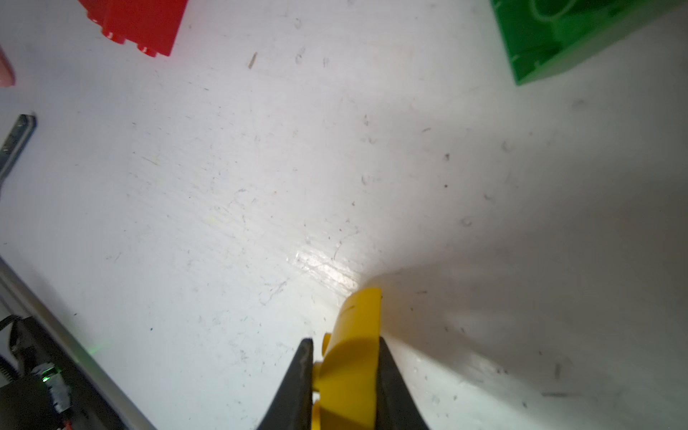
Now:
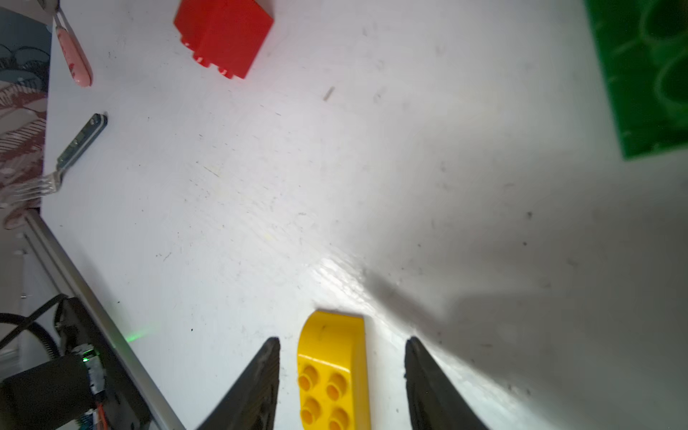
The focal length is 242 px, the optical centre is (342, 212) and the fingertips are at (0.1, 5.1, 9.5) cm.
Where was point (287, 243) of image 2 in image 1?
[232, 223]
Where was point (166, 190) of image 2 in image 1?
[107, 187]
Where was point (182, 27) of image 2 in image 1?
[85, 2]
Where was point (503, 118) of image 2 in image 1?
[414, 61]
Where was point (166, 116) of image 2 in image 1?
[96, 107]
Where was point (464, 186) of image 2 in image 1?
[387, 137]
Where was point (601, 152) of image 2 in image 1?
[499, 84]
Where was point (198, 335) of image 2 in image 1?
[158, 333]
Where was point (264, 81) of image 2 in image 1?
[189, 55]
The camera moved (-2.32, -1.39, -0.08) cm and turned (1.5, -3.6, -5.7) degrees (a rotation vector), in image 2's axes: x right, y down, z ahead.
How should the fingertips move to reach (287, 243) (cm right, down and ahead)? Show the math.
In image 1: (232, 223)
Lens distortion: small
Corrected for the turn = (232, 223) rotated by (-1.5, 3.6, 5.7) degrees = (249, 219)
Shift in x = 249 - 287 = -38 px
Pixels from centre = 249 - 342 = -93 px
Depth = (focal length * move right - pixels from centre * move ahead) / shift = (242 * (-2.32) - (-93) * (-0.08)) / (-38) = (-561.44 - 7.44) / (-38) = -568.88 / (-38) = 15.0 cm
Right of the camera = (x - centre x) * depth / focal length = (287 - 342) * 15.0 / 242 = -3.4 cm
Down from the camera = (y - centre y) * depth / focal length = (243 - 212) * 15.0 / 242 = 1.9 cm
From the fingertips = (right, down, depth) - fingertips = (-3.4, 1.9, 15.0) - (0.1, 5.1, 9.5) = (-3.5, -3.2, 5.5) cm
Would the fingertips close on that exact spot? no
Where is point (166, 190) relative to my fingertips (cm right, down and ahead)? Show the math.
In image 1: (107, 187)
Lens distortion: small
Corrected for the turn = (107, 187) rotated by (-1.5, 3.6, 5.7) degrees = (139, 173)
Shift in x = 139 - 166 = -27 px
Pixels from centre = 139 - 342 = -203 px
Depth = (focal length * move right - pixels from centre * move ahead) / shift = (242 * (-2.32) - (-203) * (-0.08)) / (-27) = (-561.44 - 16.24) / (-27) = -577.68 / (-27) = 21.4 cm
Right of the camera = (x - centre x) * depth / focal length = (166 - 342) * 21.4 / 242 = -15.6 cm
Down from the camera = (y - centre y) * depth / focal length = (190 - 212) * 21.4 / 242 = -1.9 cm
From the fingertips = (right, down, depth) - fingertips = (-15.6, -1.9, 21.4) - (0.1, 5.1, 9.5) = (-15.7, -7.0, 11.9) cm
Would the fingertips close on that exact spot? no
